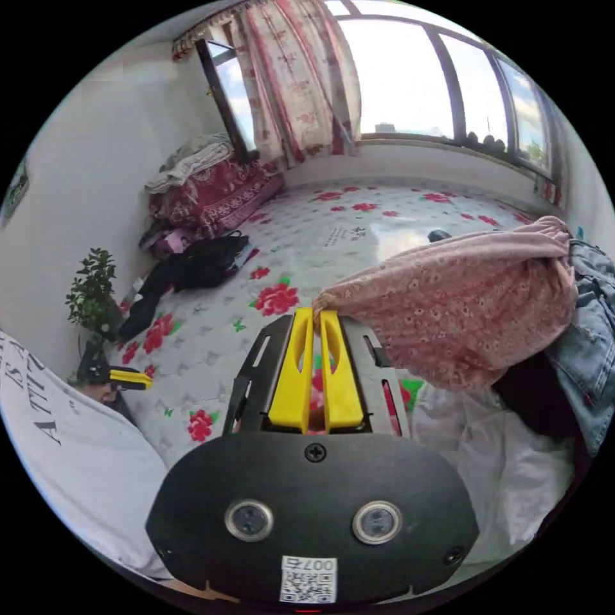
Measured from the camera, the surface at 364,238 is 30.4 in away.
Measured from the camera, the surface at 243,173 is 51.1 in away.
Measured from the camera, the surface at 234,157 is 46.2 in away.
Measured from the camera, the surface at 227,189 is 48.0 in away.
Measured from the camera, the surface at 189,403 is 16.1 in away.
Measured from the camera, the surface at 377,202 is 41.3 in away.
